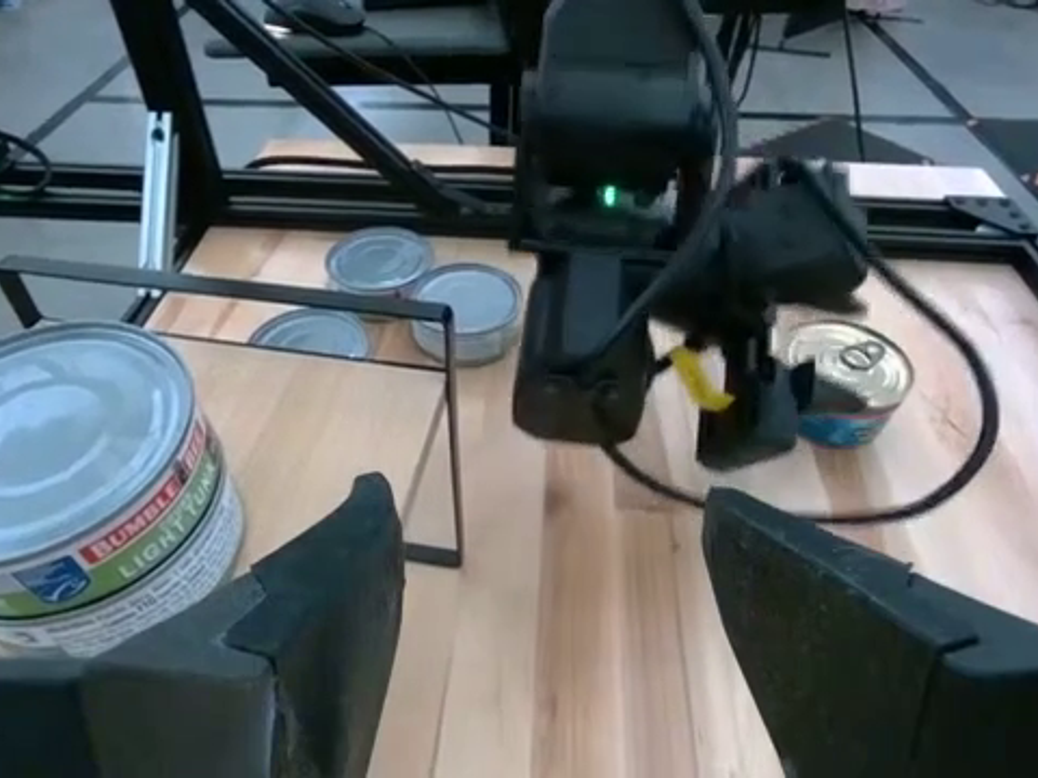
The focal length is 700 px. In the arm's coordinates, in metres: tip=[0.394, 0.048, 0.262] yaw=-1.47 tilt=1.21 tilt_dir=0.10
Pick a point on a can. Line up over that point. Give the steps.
Can: at (859, 359)
Where the gripper would land: below the image
Offset right in the image ≈ 0.228 m
Offset up in the image ≈ 0.289 m
Image right, in the arm's axes = (cos(yaw), sin(yaw)) = (cos(-1.47), sin(-1.47)) = (0.101, -0.995)
Image up, in the arm's axes = (-sin(yaw), cos(yaw)) = (0.995, 0.101)
Move = offset right × image right + offset up × image up = 0.228 × (0.101, -0.995) + 0.289 × (0.995, 0.101) = (0.311, -0.198) m
Target = tip + move = (0.394, 0.048) + (0.311, -0.198) = (0.705, -0.150) m
Length of the move = √(0.311² + (-0.198)²) = 0.369 m
Lined up before moving (within 0.02 m)? 0.369 ≥ 0.02, so no
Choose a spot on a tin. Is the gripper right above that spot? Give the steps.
Tin: at (37, 472)
Where the gripper would land: below the image
Offset right in the image ≈ -0.133 m
Offset up in the image ≈ 0.055 m
Image right, in the arm's axes = (cos(yaw), sin(yaw)) = (cos(-1.47), sin(-1.47)) = (0.101, -0.995)
Image up, in the arm's axes = (-sin(yaw), cos(yaw)) = (0.995, 0.101)
Move = offset right × image right + offset up × image up = -0.133 × (0.101, -0.995) + 0.055 × (0.995, 0.101) = (0.041, 0.138) m
Target = tip + move = (0.394, 0.048) + (0.041, 0.138) = (0.435, 0.186) m
Length of the move = √(0.041² + 0.138²) = 0.144 m
Lined up (within 0.02 m)? 0.144 ≥ 0.02, so no
